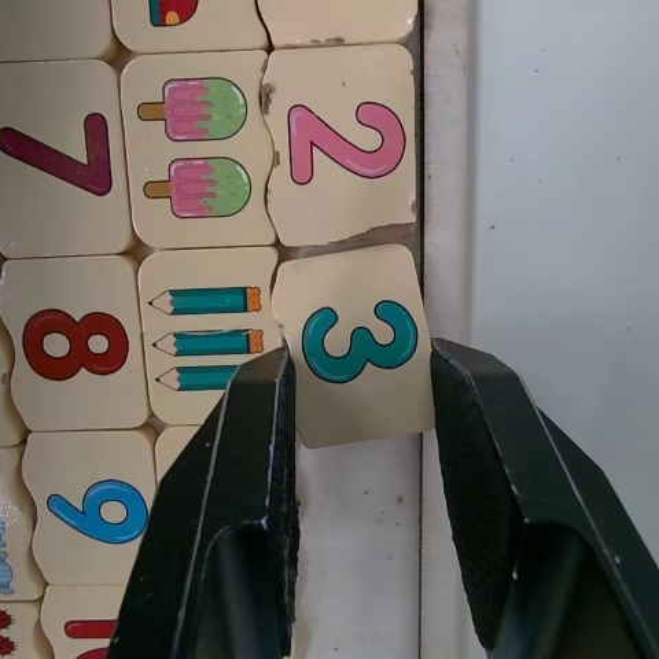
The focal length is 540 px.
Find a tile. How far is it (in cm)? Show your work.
Pixel: (339, 103)
Edges: (336, 49), (346, 238)
Size in the image = sqrt((346 - 336)**2 + (238 - 49)**2) = 189 px
True size ~ 3.5 cm
Distance = focal length * true size / size in the image = 540 * 3.5 / 189 = 10.0 cm
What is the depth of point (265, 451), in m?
0.068
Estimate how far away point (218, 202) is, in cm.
10.4
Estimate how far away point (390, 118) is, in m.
0.102
